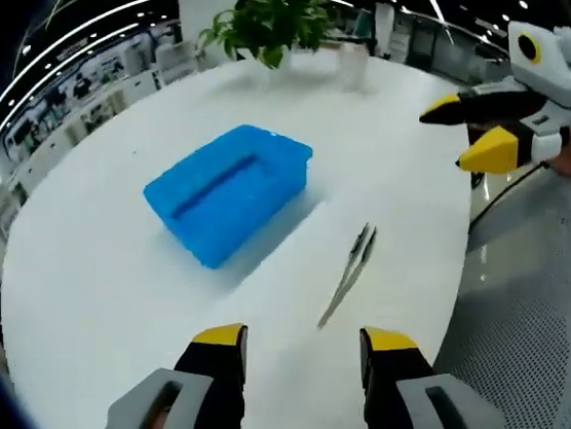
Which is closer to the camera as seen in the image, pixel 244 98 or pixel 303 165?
pixel 303 165

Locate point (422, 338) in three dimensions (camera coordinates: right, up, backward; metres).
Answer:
(0.122, -0.113, -0.144)

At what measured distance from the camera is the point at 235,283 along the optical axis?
0.194 metres

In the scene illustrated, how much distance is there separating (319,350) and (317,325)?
0.073 feet

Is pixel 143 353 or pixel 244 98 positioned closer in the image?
pixel 143 353

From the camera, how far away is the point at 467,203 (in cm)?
24.6

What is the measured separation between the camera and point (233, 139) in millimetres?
279

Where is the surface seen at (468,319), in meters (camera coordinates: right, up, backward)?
(0.195, -0.113, -0.150)

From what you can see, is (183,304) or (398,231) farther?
(398,231)

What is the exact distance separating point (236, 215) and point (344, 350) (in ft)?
0.486

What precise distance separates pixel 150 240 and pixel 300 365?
0.218m

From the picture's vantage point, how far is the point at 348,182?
276mm

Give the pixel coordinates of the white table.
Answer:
(99,262)

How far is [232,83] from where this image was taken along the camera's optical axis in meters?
0.620

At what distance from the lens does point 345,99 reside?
481 millimetres

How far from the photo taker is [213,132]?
387 mm

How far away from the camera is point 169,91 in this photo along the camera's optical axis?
69.8 centimetres

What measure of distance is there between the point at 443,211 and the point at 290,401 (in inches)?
11.24
